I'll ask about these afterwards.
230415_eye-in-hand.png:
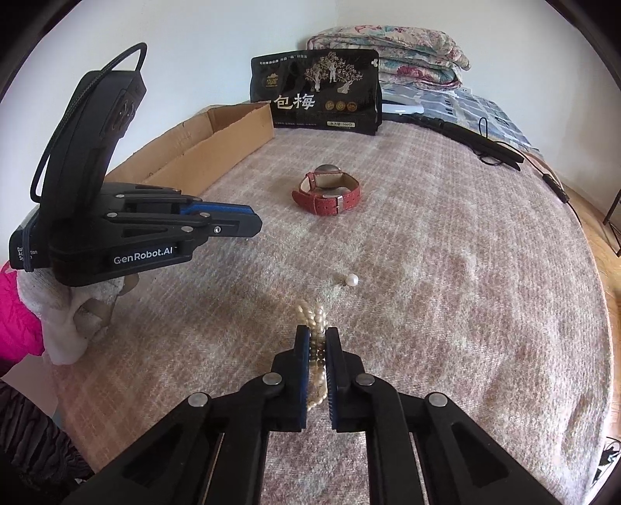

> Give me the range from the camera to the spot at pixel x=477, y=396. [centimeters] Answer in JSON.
{"estimate_cm": 11}
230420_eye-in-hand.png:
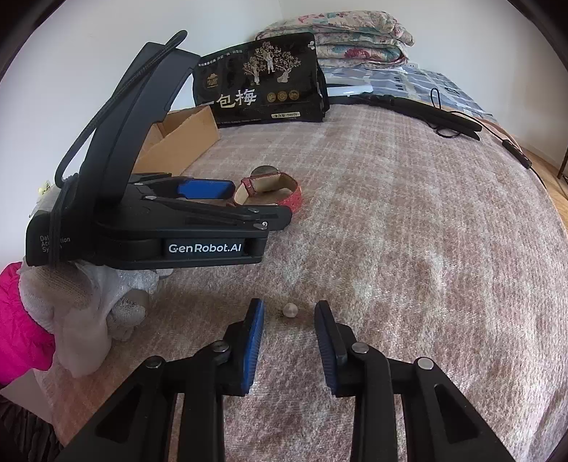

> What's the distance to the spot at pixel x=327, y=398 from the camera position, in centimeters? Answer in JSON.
{"estimate_cm": 9}
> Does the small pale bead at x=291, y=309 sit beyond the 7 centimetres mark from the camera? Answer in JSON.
{"estimate": true}
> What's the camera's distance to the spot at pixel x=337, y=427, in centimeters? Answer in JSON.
{"estimate_cm": 8}
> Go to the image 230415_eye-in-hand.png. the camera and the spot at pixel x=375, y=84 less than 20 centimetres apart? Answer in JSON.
{"estimate": false}
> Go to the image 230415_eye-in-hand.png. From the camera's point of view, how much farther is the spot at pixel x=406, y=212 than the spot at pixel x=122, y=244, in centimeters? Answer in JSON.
{"estimate_cm": 13}
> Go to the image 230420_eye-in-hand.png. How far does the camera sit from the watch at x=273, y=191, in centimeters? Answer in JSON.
{"estimate_cm": 21}
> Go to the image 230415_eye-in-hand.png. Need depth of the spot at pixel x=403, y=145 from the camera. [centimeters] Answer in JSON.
{"estimate_cm": 31}
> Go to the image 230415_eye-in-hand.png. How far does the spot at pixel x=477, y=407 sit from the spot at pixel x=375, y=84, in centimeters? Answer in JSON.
{"estimate_cm": 41}
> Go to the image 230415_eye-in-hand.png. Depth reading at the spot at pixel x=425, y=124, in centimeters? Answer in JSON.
{"estimate_cm": 36}
